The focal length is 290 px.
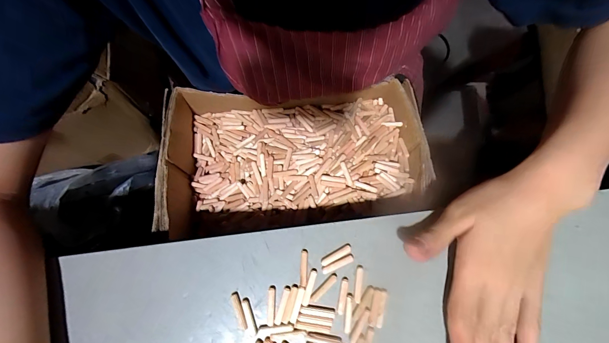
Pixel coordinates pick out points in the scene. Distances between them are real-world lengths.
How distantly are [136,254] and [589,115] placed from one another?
0.410 meters

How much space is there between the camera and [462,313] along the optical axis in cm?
23.7

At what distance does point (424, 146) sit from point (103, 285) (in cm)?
36.1

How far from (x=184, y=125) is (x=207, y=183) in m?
0.079

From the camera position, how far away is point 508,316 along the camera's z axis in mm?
237

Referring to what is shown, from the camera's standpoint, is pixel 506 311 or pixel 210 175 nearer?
pixel 506 311

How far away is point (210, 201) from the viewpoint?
14.77 inches

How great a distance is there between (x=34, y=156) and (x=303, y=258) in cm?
25.5

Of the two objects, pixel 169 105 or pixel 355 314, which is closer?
pixel 355 314

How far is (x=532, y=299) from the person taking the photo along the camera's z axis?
242 mm

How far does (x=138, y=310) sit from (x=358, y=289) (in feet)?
0.631

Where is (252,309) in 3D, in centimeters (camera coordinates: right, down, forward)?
(-4.5, 11.9, 25.2)

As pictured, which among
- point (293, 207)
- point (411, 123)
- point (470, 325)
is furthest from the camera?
point (411, 123)

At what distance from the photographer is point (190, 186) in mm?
379

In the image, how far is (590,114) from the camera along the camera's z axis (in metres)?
0.243

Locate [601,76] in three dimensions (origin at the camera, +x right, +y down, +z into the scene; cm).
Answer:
(25.6, -8.2, 25.2)

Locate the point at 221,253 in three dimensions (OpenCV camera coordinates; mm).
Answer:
(-75, 74, 264)

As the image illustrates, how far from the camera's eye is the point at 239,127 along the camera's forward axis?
0.388 metres

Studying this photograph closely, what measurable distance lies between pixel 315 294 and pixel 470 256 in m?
0.133

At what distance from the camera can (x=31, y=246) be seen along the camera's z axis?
0.794ft

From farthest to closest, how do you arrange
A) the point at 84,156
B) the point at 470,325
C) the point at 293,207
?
the point at 84,156 > the point at 293,207 > the point at 470,325

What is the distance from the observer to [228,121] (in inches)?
15.34
